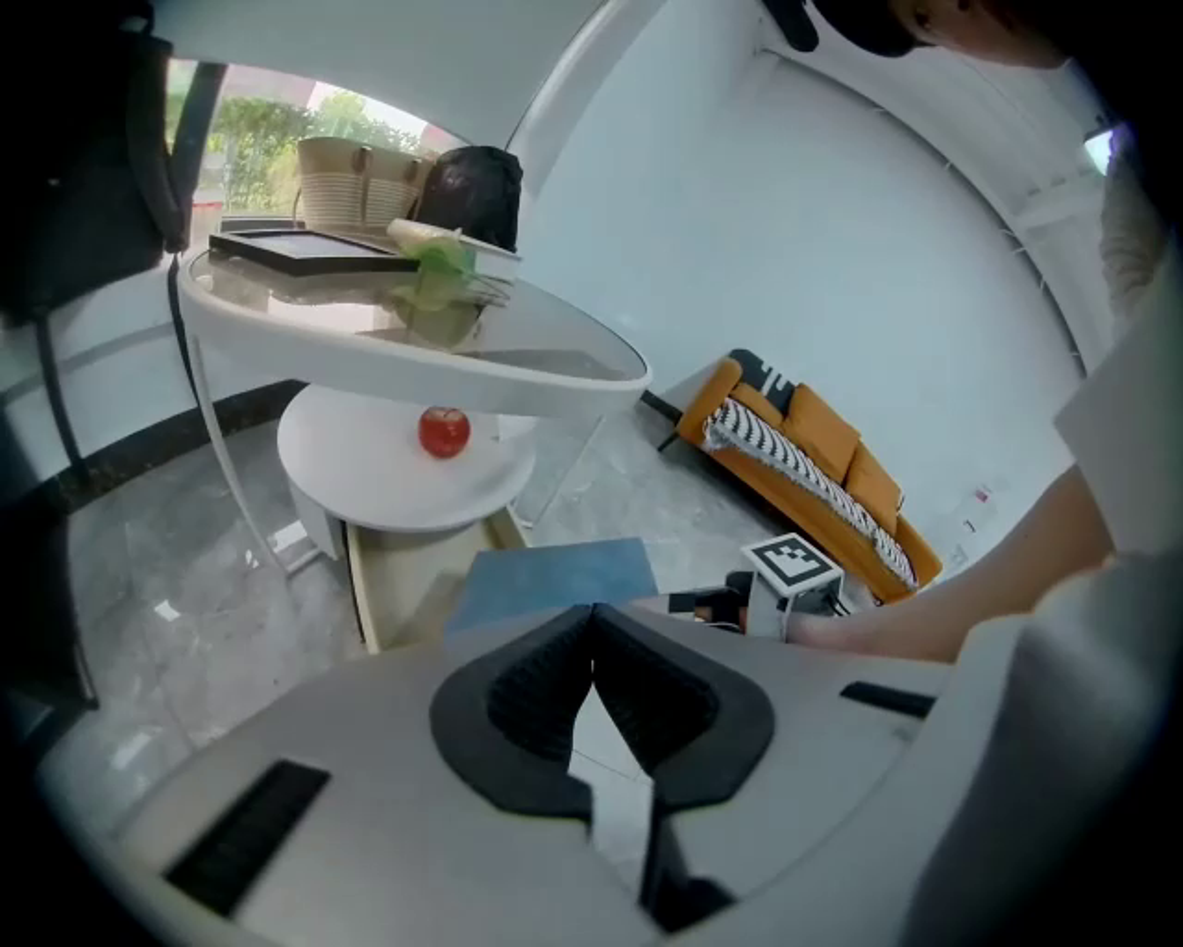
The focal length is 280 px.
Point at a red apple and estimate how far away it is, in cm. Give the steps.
Position in the image: (444, 430)
Endpoints: (418, 432), (470, 432)
Size in pixels = 470 - 418 = 52 px
True size ≈ 7.8 cm
Depth = focal length × true size / size in pixels = 280 × 7.8 / 52 = 42.0 cm
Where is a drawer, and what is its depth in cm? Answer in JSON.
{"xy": [396, 578], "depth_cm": 34.9}
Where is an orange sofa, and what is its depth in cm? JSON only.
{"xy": [817, 452], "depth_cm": 133.8}
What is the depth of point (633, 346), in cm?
45.3
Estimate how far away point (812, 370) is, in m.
1.43
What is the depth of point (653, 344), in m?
1.77
